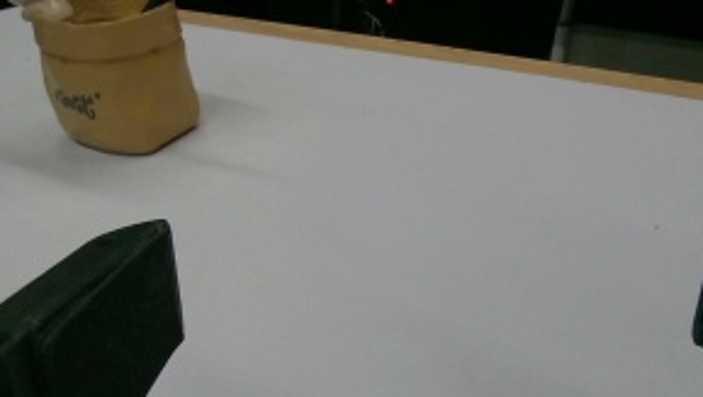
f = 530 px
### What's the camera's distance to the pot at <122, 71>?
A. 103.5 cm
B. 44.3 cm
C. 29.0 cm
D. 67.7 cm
C.

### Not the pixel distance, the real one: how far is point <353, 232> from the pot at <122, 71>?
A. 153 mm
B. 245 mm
A.

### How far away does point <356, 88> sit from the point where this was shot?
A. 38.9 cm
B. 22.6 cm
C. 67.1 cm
A.

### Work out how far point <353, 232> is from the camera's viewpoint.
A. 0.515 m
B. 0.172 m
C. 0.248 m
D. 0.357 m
C.

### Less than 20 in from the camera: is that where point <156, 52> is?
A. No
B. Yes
B.

